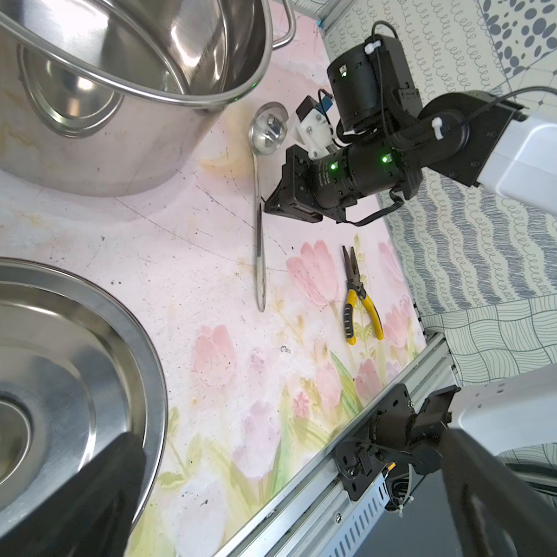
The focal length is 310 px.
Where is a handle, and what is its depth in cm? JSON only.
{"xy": [351, 294], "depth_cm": 52.5}
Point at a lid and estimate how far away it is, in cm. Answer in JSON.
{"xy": [8, 368], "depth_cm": 24.0}
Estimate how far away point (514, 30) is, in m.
0.518
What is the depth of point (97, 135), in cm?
23.1
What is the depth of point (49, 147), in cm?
24.2
